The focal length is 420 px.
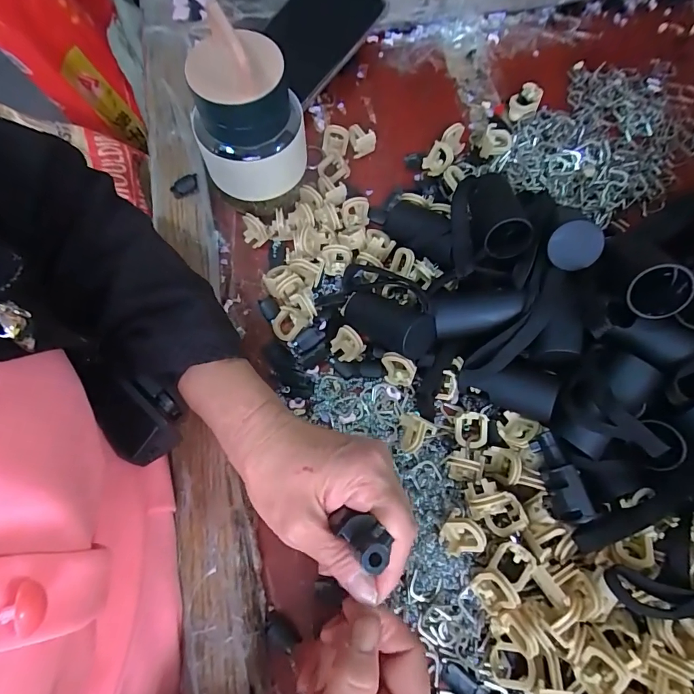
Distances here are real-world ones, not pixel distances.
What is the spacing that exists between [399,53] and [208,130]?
0.24m

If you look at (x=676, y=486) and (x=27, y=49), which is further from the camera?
(x=27, y=49)

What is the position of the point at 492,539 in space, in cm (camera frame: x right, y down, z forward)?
(9.1, 12.0, 26.1)

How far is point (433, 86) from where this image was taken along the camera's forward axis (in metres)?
0.39

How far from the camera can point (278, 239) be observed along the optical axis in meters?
0.34

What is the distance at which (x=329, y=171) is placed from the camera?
0.36 meters

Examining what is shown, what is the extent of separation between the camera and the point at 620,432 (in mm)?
224

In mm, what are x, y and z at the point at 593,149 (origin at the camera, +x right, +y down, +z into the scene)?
(205, -164, 347)

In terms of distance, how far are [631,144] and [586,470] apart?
0.29 meters

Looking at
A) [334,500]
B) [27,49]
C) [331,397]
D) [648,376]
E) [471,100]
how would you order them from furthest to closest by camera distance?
[27,49]
[471,100]
[331,397]
[648,376]
[334,500]

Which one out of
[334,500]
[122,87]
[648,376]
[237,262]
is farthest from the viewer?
[122,87]

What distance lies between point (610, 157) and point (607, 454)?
9.90 inches

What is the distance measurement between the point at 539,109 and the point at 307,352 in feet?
0.99

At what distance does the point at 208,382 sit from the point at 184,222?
0.17 meters

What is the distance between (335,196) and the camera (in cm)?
33.8

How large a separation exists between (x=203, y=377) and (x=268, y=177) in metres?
0.16

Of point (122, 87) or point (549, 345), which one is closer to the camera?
point (549, 345)

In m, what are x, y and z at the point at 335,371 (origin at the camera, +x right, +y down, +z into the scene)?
(-0.008, 0.018, 0.308)

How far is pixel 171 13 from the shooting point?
398 millimetres

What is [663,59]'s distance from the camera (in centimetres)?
39.6

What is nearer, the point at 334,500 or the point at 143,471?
the point at 334,500

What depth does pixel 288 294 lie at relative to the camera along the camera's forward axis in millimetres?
318

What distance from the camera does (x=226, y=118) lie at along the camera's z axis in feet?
0.85
